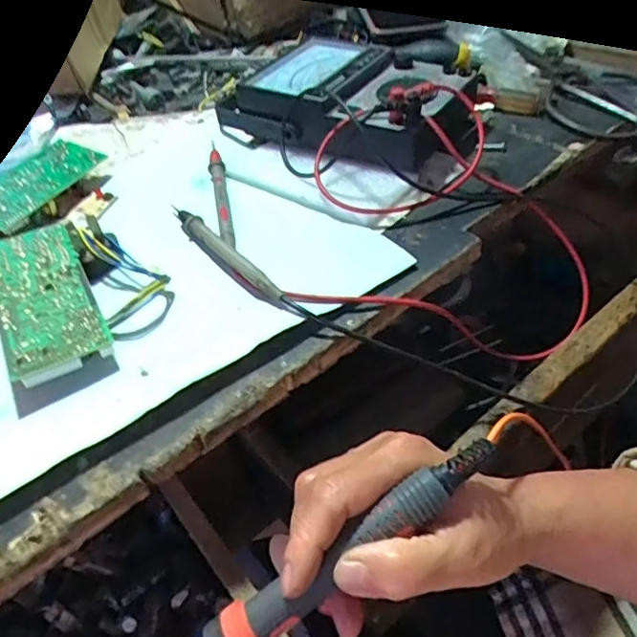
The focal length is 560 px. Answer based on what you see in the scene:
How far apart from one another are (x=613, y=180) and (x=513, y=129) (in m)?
0.217

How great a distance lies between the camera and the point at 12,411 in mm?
301

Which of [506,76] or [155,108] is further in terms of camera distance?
[155,108]

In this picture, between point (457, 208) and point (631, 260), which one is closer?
point (457, 208)

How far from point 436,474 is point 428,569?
0.127 ft

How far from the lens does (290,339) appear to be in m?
0.316

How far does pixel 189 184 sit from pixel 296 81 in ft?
0.377

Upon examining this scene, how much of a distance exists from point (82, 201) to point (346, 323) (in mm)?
242

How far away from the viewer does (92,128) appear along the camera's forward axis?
490mm

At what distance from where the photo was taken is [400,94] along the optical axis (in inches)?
14.32

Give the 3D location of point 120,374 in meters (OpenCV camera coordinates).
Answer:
(-0.110, 0.031, 0.312)

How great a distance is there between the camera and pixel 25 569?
0.835 ft

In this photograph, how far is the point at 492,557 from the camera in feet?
0.818

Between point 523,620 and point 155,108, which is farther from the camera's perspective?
point 155,108

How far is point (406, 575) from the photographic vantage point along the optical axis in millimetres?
231

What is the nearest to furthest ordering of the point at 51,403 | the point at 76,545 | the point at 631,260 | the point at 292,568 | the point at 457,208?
the point at 292,568 → the point at 76,545 → the point at 51,403 → the point at 457,208 → the point at 631,260

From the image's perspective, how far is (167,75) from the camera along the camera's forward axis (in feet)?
1.831

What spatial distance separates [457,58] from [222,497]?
0.410 meters

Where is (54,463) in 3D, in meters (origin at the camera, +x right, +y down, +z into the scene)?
(-0.131, 0.072, 0.279)

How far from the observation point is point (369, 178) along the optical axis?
40.2 cm

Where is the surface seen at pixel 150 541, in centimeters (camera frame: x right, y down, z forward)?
(-12.0, 16.0, 40.4)

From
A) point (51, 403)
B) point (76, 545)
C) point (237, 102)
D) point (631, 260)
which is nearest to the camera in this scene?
point (76, 545)

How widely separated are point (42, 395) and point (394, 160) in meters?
0.272
